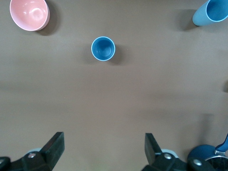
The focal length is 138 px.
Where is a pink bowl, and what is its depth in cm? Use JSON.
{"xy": [29, 14], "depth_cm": 52.6}
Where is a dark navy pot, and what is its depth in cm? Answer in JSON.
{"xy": [206, 157], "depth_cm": 55.3}
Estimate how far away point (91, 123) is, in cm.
62.3
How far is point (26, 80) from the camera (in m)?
0.592
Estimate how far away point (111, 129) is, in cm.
62.5
